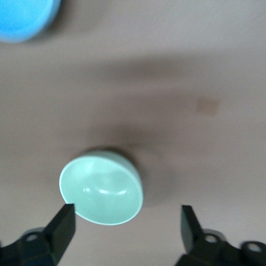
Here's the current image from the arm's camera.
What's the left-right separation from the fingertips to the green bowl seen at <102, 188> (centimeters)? 5.6 cm to the left
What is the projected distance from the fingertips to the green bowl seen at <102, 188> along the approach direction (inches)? about 7.4 in
